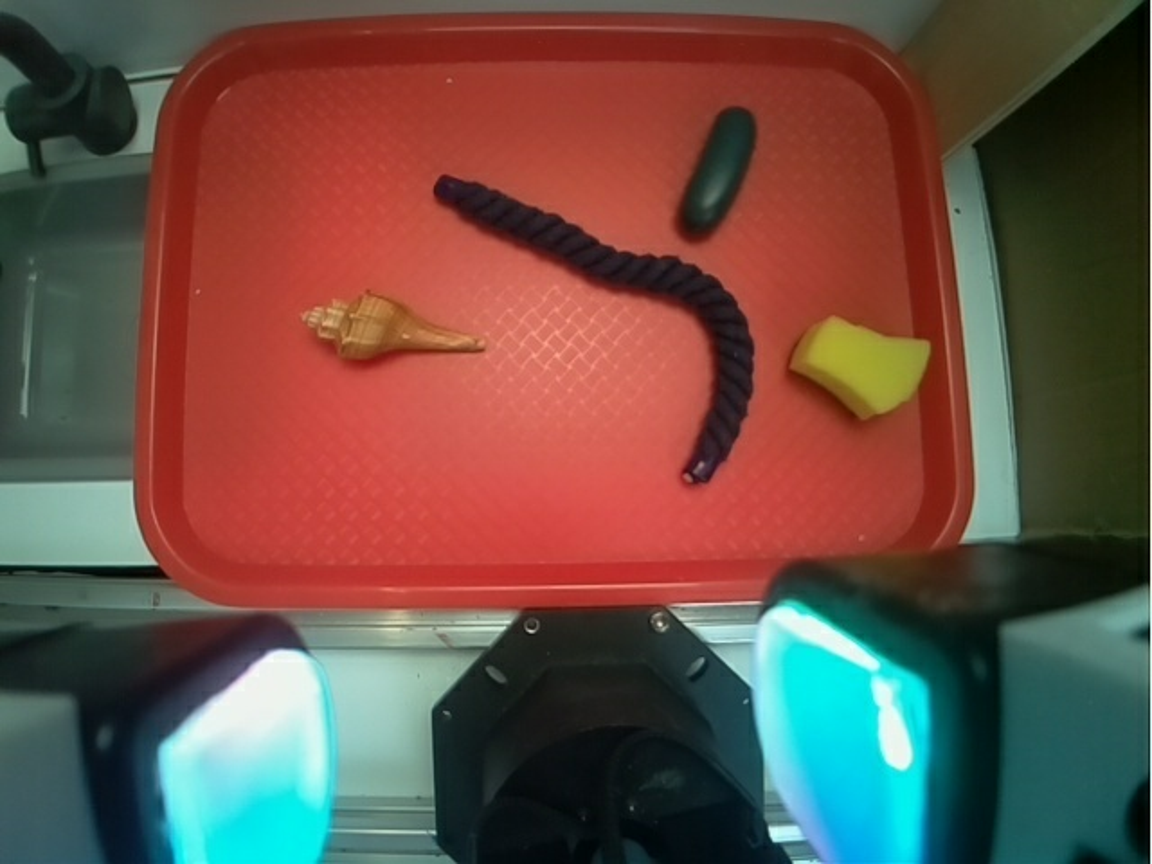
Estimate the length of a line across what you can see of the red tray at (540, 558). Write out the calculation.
Real size ≈ 40.7 cm
Edges: (143, 312), (958, 312)
Size in the image = 958 - 143 = 815 px
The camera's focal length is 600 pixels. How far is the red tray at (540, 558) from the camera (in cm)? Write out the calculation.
Distance from the camera = focal length * real size / size in the image = 600 * 40.7 / 815 = 30.0 cm
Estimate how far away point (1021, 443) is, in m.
0.303
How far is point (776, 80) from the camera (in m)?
0.319
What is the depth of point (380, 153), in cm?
30.9
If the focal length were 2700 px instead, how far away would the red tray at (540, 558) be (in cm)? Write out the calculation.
Distance from the camera = focal length * real size / size in the image = 2700 * 40.7 / 815 = 134.8 cm
